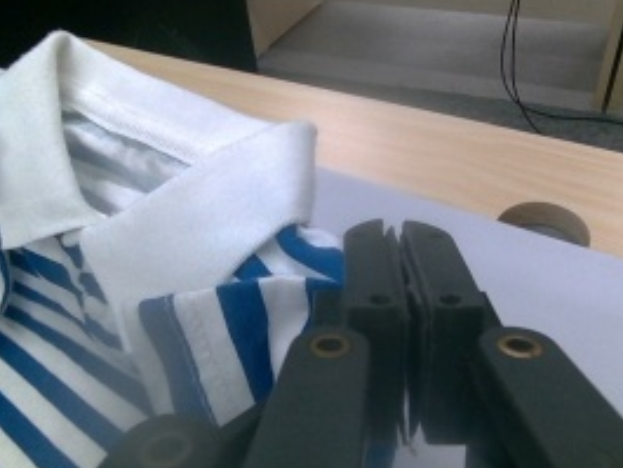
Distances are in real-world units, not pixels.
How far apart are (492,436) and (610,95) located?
4.675 feet

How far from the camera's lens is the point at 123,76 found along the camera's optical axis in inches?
7.27

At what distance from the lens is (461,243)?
246mm

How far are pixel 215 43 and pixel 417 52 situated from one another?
0.67 metres

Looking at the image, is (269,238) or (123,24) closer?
(269,238)

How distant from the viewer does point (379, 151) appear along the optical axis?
0.34 m

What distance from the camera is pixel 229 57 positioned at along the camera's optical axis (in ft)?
4.37

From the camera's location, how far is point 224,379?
0.356 ft

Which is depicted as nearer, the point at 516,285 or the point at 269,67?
the point at 516,285

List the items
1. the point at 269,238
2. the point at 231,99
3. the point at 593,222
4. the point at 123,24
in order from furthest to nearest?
the point at 123,24, the point at 231,99, the point at 593,222, the point at 269,238

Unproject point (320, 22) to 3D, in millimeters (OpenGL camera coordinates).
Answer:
(38, 785, -1888)

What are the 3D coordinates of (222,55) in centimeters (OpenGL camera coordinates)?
(-22.5, 45.6, -131.6)

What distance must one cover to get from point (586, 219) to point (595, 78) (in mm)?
1306

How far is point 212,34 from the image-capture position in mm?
1268

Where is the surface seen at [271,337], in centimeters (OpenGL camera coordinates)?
(-0.8, -2.2, -10.7)

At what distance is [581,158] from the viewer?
30.0cm

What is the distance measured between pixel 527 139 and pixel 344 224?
0.474 feet

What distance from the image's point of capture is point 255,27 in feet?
5.59

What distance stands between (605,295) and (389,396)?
6.93 inches

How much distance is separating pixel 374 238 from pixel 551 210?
0.21 meters

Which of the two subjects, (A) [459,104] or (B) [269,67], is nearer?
(A) [459,104]

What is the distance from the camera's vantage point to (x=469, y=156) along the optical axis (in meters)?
0.32

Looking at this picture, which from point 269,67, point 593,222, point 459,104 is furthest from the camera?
point 269,67
